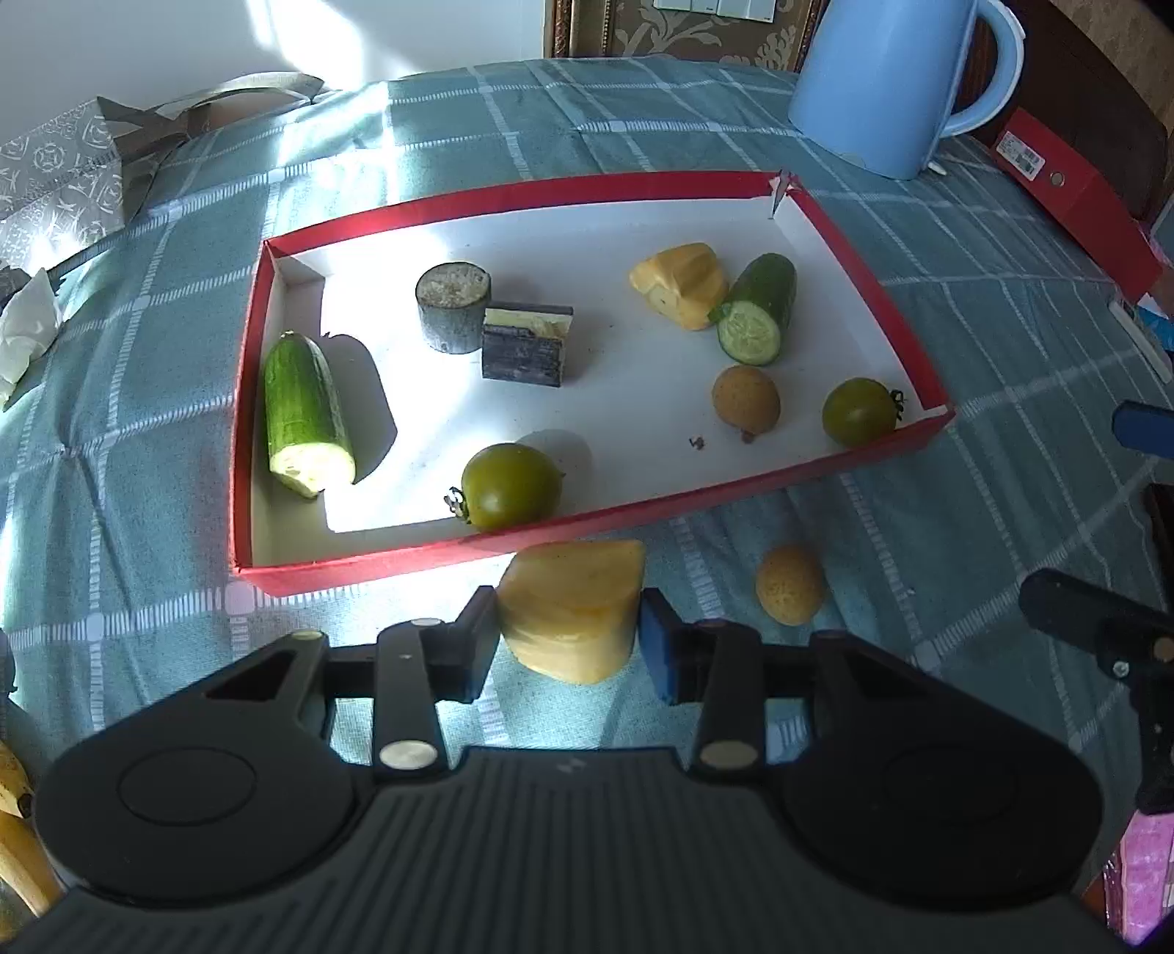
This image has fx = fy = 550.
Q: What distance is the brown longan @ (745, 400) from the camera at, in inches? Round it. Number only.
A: 9
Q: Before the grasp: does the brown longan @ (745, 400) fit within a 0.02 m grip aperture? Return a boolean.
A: false
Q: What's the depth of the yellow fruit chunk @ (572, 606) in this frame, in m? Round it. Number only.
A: 0.13
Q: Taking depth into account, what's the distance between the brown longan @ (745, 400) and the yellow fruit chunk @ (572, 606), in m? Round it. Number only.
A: 0.13
